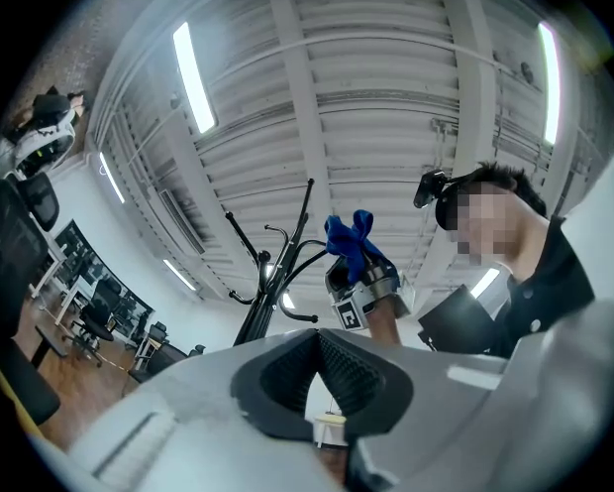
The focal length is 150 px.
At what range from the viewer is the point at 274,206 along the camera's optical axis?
207.6 centimetres

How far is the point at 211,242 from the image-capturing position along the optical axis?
2.968m

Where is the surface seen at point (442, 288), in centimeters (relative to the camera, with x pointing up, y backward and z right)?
(-80.4, -222.2, 266.2)

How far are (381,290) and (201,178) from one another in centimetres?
257.2

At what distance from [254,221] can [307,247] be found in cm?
96.4

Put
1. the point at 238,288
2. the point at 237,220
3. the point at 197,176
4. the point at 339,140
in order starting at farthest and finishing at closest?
the point at 238,288 > the point at 237,220 > the point at 197,176 > the point at 339,140

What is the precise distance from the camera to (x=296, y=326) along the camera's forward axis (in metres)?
3.206

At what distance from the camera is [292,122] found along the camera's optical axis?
133.8 cm

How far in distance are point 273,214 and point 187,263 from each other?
2.885 metres

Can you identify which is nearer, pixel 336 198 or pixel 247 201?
pixel 336 198

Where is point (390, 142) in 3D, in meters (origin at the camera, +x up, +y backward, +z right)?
(1.086, -1.243, 0.843)

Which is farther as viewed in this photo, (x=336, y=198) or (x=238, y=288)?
(x=238, y=288)

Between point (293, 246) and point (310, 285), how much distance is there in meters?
2.878

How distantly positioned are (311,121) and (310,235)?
1504 millimetres

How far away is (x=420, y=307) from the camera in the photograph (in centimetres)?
241.9

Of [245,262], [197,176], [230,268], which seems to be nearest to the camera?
[197,176]

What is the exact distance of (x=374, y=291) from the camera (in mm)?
242

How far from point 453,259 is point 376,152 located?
2161mm

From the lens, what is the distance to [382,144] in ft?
4.201

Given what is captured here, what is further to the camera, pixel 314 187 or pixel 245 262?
pixel 245 262

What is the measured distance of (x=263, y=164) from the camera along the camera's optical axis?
1703 mm

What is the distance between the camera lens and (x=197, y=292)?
4214mm

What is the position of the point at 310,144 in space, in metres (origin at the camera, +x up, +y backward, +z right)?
(0.948, -1.250, 0.023)
